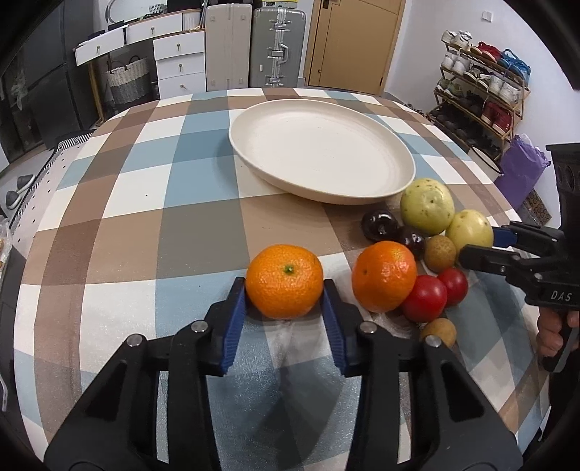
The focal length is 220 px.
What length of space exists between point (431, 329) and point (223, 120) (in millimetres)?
315

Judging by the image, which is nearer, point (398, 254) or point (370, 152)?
point (398, 254)

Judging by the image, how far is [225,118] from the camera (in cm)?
27.5

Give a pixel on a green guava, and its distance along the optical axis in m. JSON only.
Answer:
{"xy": [469, 229], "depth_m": 0.127}

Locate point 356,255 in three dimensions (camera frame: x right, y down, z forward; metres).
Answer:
(0.053, 0.021, 0.155)

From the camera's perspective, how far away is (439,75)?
50.61 inches

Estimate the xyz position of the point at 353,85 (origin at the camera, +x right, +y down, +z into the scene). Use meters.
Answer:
(0.765, -1.554, 2.008)

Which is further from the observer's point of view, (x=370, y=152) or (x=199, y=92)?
(x=199, y=92)

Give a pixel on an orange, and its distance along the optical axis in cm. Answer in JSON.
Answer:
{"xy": [285, 286], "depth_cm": 10.1}

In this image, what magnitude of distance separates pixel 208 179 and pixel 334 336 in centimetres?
16.6

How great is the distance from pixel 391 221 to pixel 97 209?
0.834 ft

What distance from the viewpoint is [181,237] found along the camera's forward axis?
0.491ft

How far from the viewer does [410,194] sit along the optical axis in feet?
0.50

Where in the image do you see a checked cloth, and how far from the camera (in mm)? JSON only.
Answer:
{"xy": [145, 188], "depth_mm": 178}

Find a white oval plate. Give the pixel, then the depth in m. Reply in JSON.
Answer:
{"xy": [326, 148], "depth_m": 0.236}

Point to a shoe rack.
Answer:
[479, 83]

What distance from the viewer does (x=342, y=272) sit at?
145 mm

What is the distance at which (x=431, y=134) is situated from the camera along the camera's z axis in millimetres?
348

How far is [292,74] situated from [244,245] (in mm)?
1629

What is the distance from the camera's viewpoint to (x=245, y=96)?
0.33 m

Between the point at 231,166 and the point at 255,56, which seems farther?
the point at 255,56

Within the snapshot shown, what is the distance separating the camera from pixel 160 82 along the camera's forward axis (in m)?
1.14
